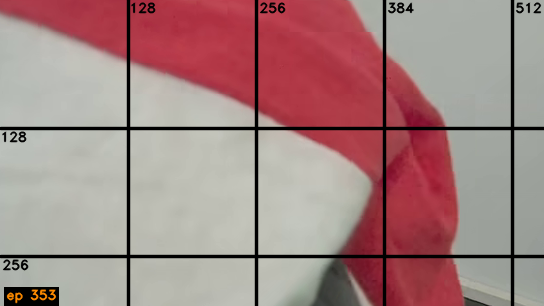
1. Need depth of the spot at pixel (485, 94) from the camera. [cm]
Close to 55.7 cm.
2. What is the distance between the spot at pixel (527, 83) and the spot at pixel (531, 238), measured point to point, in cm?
Best guess: 21.4 cm.
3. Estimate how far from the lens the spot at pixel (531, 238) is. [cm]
About 60.3 cm.
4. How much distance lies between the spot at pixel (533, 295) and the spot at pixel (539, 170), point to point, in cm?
About 20.1 cm.
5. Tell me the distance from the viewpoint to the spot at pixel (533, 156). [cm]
55.5 cm or so.
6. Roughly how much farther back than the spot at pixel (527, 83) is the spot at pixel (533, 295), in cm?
It's 11.4 cm deeper.
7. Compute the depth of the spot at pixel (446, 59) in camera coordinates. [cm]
Roughly 56.8 cm from the viewpoint.
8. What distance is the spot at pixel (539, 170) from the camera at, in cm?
Close to 55.6 cm.
